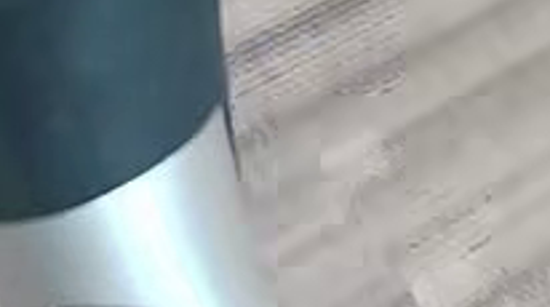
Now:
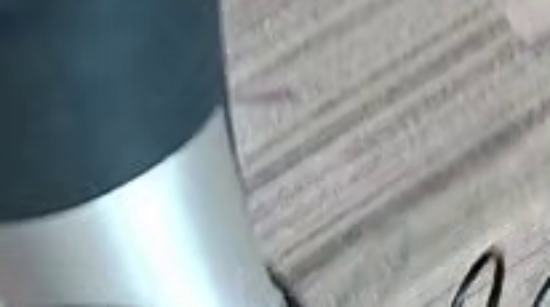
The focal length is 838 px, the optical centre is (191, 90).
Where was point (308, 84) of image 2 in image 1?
out of view
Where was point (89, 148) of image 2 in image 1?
on the gripper
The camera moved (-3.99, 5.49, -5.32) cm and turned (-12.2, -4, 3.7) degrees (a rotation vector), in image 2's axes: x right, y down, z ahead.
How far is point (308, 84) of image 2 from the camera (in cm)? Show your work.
Same point in image 1: out of view, so can't triangulate
Depth by eye ~ 58.2 cm
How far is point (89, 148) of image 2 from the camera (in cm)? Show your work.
Same point in image 1: it moves with the camera, so can't triangulate
Depth by eye ~ 7.4 cm
